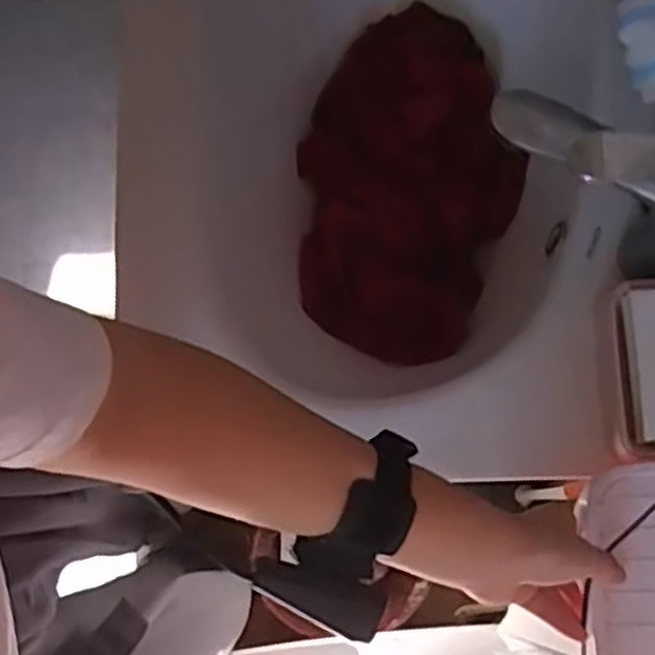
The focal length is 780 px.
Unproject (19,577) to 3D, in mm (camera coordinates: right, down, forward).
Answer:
(-190, 154, 484)

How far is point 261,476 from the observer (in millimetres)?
354

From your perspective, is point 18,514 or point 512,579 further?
point 18,514

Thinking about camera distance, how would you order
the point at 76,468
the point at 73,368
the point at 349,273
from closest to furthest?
the point at 73,368 → the point at 76,468 → the point at 349,273

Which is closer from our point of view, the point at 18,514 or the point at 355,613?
the point at 355,613

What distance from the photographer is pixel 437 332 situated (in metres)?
0.689

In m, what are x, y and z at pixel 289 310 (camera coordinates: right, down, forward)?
(-0.040, -0.018, 0.824)

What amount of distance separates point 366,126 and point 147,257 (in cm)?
23.7

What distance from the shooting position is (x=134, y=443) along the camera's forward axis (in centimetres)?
32.1

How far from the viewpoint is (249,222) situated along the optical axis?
774 millimetres

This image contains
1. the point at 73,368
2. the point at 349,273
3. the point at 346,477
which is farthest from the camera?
the point at 349,273

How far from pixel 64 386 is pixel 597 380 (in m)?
0.399

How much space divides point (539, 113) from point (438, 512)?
255mm

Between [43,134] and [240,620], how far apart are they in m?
1.060

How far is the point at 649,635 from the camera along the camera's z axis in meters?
0.477

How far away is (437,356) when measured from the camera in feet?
2.273

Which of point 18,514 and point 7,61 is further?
point 7,61

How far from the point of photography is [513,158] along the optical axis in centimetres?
71.3

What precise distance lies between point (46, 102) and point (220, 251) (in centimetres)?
94.0

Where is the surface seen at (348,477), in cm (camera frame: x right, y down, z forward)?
(1.0, 7.2, 37.4)

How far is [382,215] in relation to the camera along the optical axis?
678mm

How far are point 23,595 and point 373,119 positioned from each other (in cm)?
49.9

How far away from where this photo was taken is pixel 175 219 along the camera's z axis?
0.738 m
